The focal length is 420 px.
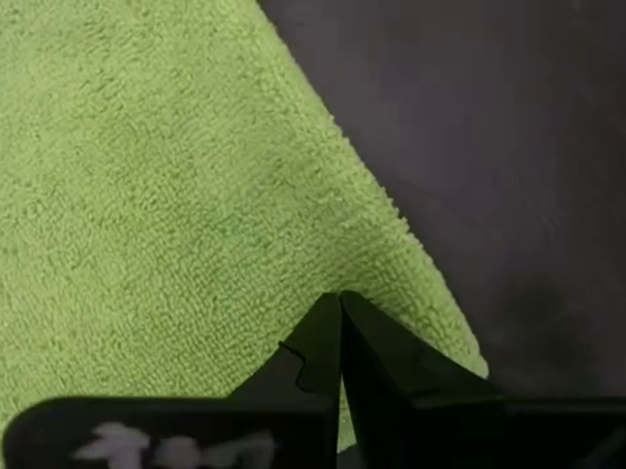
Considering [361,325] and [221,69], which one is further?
[221,69]

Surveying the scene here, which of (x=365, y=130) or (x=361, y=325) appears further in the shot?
(x=365, y=130)

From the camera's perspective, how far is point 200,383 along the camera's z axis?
0.117 m

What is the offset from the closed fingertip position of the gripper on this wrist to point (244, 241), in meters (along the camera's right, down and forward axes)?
(-0.025, -0.017, 0.006)

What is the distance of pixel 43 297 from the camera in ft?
0.405

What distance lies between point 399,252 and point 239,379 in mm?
56

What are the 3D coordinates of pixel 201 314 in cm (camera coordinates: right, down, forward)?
(-3.1, 2.2, 11.7)

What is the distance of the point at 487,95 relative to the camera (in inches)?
4.51

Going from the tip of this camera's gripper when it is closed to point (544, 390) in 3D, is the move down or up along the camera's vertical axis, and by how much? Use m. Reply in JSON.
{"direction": "down", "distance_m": 0.022}

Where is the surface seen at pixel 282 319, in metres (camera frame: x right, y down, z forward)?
(-0.008, 0.023, 0.114)

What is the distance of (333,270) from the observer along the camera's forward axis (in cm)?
11.3

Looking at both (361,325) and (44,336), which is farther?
(44,336)

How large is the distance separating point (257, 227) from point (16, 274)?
3.04 inches

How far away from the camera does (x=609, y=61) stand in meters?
0.111

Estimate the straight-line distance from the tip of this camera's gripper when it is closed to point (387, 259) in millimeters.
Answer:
18

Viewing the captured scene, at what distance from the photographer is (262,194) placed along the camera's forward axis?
115 mm

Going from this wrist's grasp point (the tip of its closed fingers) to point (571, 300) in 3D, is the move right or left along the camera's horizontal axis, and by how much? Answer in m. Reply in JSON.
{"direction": "right", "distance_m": 0.062}

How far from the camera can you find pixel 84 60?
120 millimetres

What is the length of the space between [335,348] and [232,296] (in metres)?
0.050

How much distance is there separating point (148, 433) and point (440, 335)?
0.087 meters

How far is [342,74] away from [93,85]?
2.83 inches

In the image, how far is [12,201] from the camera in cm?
12.4

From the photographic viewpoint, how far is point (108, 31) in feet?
0.390

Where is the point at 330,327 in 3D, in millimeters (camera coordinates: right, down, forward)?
(3, 18, 82)

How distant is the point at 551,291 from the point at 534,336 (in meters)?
0.013
